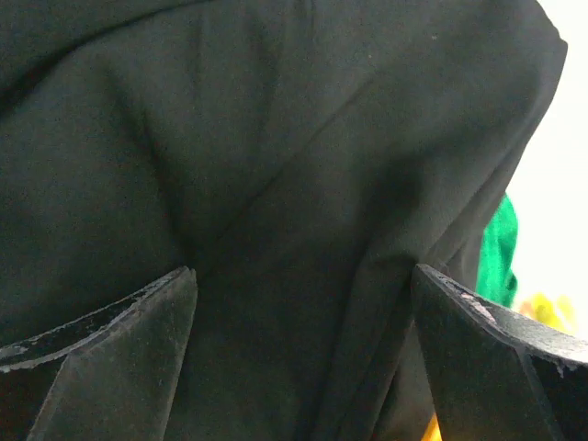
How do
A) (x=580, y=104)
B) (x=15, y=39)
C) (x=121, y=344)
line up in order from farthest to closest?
(x=580, y=104), (x=15, y=39), (x=121, y=344)

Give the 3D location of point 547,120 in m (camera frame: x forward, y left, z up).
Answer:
(0.239, -0.156, 0.062)

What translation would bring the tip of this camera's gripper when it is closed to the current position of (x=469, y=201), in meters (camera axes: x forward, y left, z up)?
(0.011, -0.070, 0.027)

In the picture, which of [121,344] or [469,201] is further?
[469,201]

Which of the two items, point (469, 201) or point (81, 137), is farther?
point (469, 201)

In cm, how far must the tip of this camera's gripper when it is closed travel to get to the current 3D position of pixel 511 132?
9.8

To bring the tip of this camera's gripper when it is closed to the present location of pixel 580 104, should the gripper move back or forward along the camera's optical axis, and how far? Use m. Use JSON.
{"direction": "forward", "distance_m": 0.104}

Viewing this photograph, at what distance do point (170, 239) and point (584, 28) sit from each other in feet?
0.98

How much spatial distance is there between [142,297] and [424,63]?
12.7cm

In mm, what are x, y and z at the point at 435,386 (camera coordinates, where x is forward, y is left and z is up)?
(116, -42, -49)

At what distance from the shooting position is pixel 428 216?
0.14 meters

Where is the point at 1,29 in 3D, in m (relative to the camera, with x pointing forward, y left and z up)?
(0.113, 0.082, 0.053)

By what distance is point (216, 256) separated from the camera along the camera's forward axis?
14.3 cm

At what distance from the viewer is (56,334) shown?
0.08m

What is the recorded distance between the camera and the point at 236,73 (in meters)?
0.13

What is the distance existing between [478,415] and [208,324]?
0.309 ft

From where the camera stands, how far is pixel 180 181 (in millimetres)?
131

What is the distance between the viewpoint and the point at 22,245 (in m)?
0.12

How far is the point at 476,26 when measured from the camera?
153 millimetres

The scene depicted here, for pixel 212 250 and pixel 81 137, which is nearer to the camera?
pixel 81 137

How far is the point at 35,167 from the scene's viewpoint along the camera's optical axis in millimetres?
117

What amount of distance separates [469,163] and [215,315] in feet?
0.36

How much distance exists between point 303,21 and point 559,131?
0.20m

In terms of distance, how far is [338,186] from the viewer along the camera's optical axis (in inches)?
5.59

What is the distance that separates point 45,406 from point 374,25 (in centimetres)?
14.5

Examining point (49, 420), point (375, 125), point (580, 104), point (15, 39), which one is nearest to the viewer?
point (49, 420)

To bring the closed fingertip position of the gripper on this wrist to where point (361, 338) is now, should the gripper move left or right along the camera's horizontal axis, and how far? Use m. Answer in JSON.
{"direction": "right", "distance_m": 0.022}
